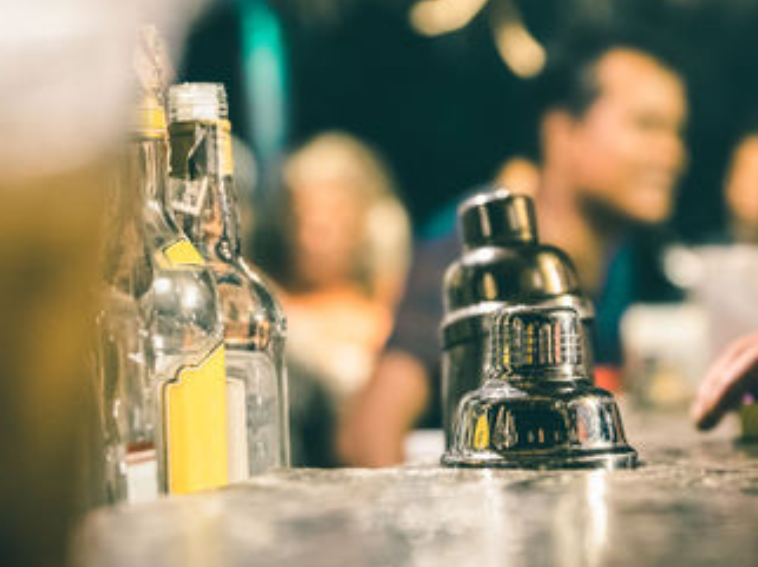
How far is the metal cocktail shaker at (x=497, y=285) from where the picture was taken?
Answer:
47.9 inches
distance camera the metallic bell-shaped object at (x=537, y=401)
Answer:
42.5 inches
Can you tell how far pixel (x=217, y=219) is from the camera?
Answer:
44.6 inches
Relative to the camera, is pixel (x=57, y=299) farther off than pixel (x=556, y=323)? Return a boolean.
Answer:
False
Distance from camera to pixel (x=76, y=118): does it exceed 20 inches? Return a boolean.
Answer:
True
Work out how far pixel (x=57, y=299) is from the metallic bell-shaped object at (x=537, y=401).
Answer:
17.7 inches
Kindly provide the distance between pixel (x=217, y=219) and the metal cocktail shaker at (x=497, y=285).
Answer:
7.7 inches
